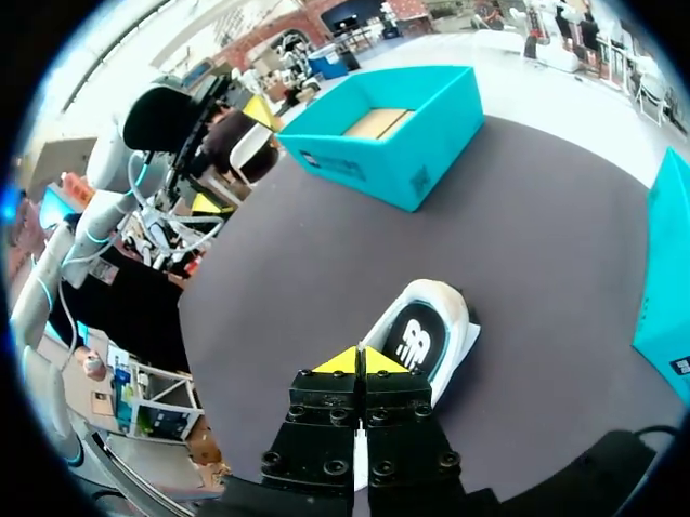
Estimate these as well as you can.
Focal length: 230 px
<question>Which is closest to the camera between the surface at 464,376 and the surface at 539,166?</question>
<answer>surface at 464,376</answer>
<question>Is the surface at 329,286 more remote from the camera than the surface at 388,164?</question>
<answer>Yes</answer>
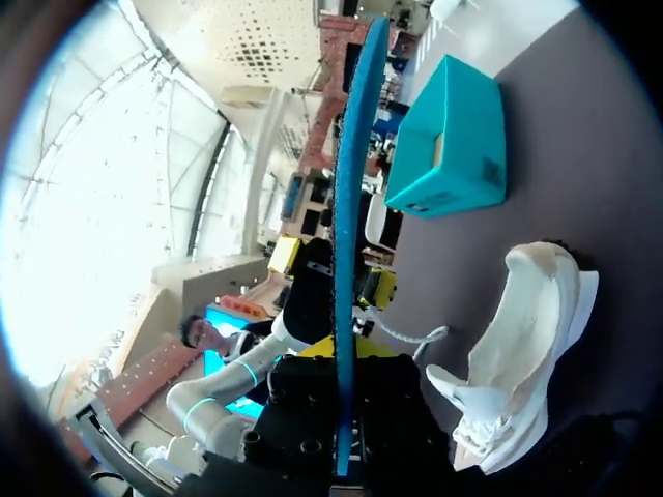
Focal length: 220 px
<question>Which is closest to the camera between the surface at 294,305 and the surface at 185,186?</question>
<answer>surface at 294,305</answer>
<question>Is the surface at 311,400 more remote from the camera than the surface at 258,240?</question>
<answer>No</answer>
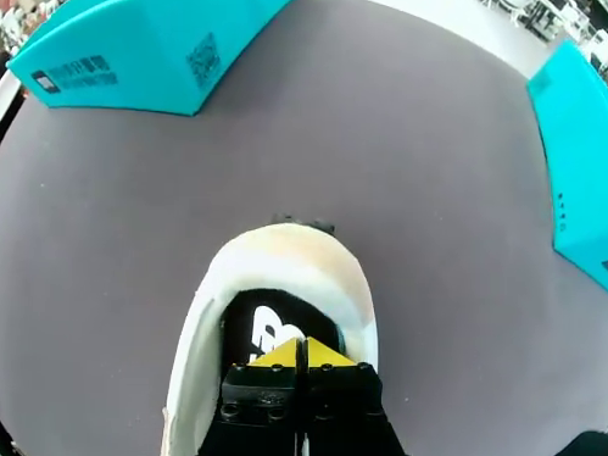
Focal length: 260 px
<question>Which is closest to the camera between the surface at 189,37 and the surface at 106,149?</question>
<answer>surface at 189,37</answer>
<question>Is the surface at 99,184 more remote from the camera than the surface at 418,373?</question>
<answer>Yes</answer>
